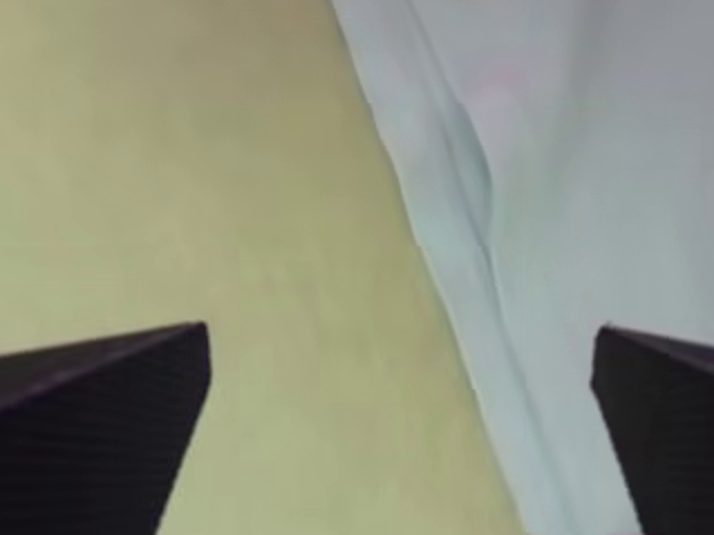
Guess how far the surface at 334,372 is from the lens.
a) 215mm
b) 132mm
a) 215mm
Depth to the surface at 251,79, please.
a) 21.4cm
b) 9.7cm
a) 21.4cm
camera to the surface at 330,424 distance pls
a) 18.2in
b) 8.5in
b) 8.5in
